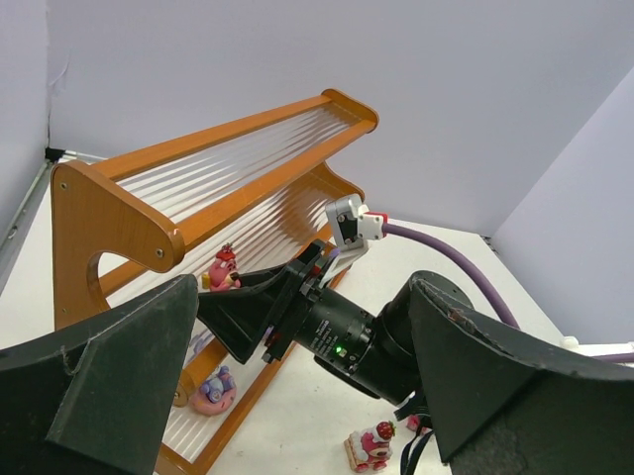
Along where the gripper points, the separation between its tips and the strawberry cake toy located at [369, 450] is two centimetres.
Relative to the end effector, the strawberry cake toy located at [369, 450] falls on the right.
